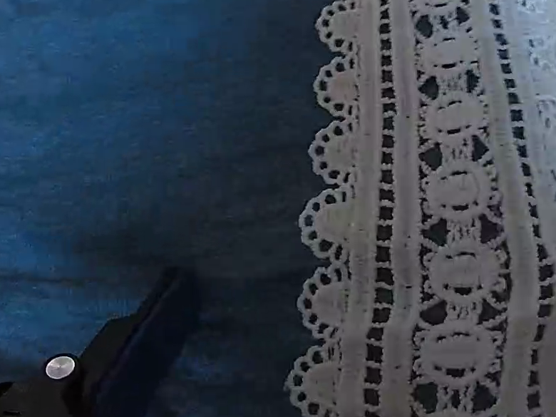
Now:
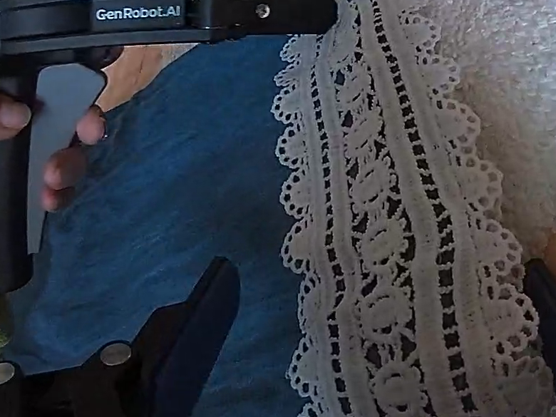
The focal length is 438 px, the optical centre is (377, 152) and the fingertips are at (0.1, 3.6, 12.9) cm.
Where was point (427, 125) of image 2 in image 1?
[535, 142]
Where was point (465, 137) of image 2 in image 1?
out of view
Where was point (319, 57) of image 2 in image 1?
out of view
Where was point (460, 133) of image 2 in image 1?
out of view
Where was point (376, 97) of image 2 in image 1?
[481, 81]
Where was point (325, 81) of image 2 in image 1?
[402, 21]
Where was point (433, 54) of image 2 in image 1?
[544, 58]
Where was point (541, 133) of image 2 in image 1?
out of view
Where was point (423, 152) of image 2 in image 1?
[529, 174]
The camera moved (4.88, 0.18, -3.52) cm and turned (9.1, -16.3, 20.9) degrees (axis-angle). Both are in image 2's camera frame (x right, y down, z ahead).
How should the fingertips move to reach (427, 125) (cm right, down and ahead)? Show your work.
Match in image 1: (535, 142)
Lens distortion: small
With the camera's turn undone = (535, 142) rotated by (-9.1, 16.3, -20.9) degrees = (690, 125)
Parallax in x = 690 − 427 = 263 px
Pixels from centre = 690 − 377 = 313 px
Depth = (focal length × move right − pixels from centre × move ahead) / parallax = (438 × 4.88 − 313 × (-3.52)) / 263 = (2137.44 − (-1101.76)) / 263 = 3239.2 / 263 = 12.3 cm
Right of the camera = (x − centre x) × depth / focal length = (427 − 377) × 12.3 / 438 = 1.4 cm
Down from the camera = (y − centre y) × depth / focal length = (125 − 152) × 12.3 / 438 = -0.8 cm
From the fingertips = (right, down, depth) − fingertips = (1.4, -0.8, 12.3) − (0.1, 3.6, 12.9) = (1.3, -4.4, -0.6) cm
Between the fingers? no
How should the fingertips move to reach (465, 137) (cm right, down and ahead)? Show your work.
Match in image 1: out of view, so can't triangulate
Depth ≈ 11.7 cm
Right of the camera = (x − centre x) × depth / focal length = (465 − 377) × 11.7 / 438 = 2.4 cm
Down from the camera = (y − centre y) × depth / focal length = (137 − 152) × 11.7 / 438 = -0.4 cm
From the fingertips = (right, down, depth) − fingertips = (2.4, -0.4, 11.7) − (0.1, 3.6, 12.9) = (2.3, -4.0, -1.2) cm
Between the fingers? no
